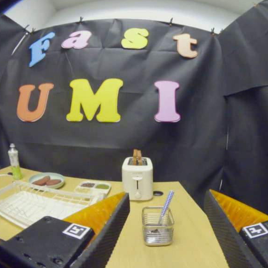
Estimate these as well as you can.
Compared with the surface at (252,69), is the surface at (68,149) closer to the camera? nope
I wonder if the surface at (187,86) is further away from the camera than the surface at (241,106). yep
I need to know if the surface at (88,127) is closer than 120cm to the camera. yep
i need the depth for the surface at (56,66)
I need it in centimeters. ~87.6cm
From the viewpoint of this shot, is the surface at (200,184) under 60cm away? nope
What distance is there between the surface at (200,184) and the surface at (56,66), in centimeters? ~142.4cm
